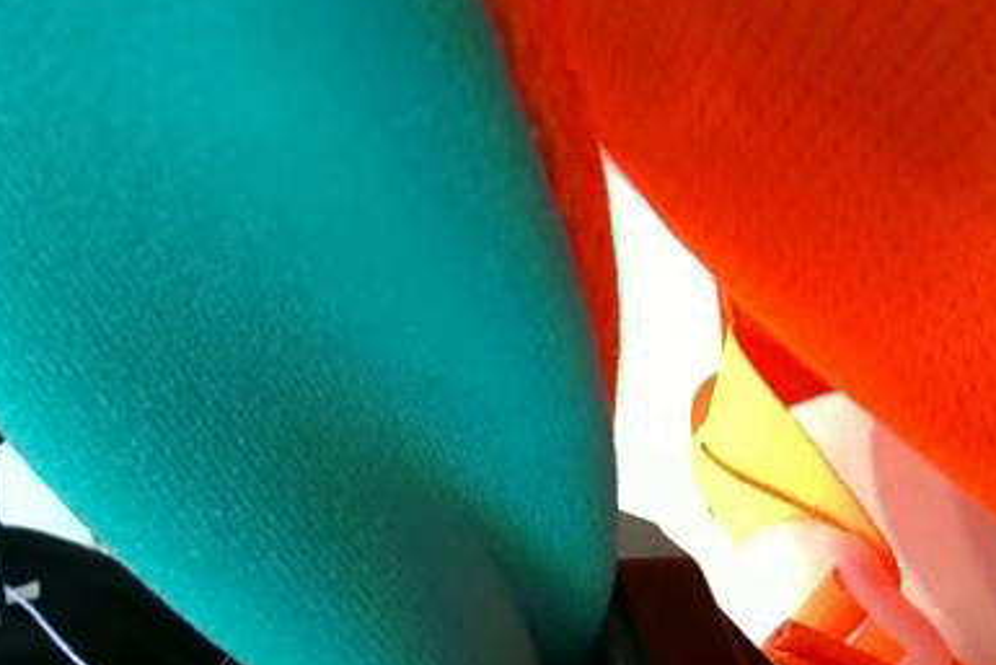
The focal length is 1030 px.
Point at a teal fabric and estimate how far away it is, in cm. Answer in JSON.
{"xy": [151, 99], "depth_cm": 5.0}
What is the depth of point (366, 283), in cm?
5.3
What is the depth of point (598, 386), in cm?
6.0
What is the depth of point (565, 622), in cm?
6.6
